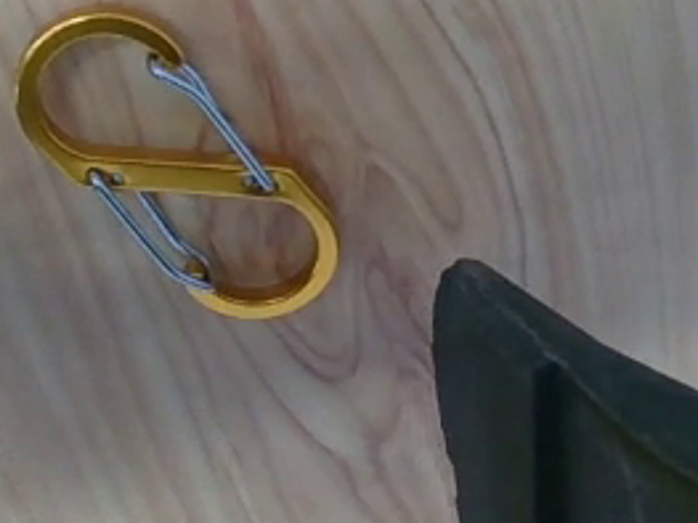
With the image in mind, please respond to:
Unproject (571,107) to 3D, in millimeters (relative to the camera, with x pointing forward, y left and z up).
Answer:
(149, -28, 20)

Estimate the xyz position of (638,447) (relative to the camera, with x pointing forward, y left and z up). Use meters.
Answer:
(0.086, -0.020, -0.013)

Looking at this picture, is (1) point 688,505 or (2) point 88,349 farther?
(2) point 88,349

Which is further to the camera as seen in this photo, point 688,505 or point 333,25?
point 333,25

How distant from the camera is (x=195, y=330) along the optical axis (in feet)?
0.53

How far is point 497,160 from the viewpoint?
15.2 cm

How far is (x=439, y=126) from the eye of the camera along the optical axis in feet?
0.49

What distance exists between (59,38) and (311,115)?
33mm

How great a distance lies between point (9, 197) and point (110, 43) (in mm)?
26

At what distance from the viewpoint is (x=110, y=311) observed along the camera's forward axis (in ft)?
0.52

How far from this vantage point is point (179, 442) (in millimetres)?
174

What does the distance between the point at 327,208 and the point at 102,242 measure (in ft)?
0.10

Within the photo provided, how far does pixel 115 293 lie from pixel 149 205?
1.6cm

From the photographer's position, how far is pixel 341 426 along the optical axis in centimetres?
17.5

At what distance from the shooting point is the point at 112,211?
15.0cm

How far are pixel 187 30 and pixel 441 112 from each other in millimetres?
34

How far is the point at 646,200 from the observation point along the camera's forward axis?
15.8cm

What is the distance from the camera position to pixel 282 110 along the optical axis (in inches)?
5.69

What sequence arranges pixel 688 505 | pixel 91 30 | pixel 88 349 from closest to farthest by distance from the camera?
pixel 688 505 < pixel 91 30 < pixel 88 349

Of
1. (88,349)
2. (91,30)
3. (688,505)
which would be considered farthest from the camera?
(88,349)

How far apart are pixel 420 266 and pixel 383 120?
23 millimetres

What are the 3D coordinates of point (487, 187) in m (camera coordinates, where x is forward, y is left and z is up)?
(0.154, -0.018, 0.010)
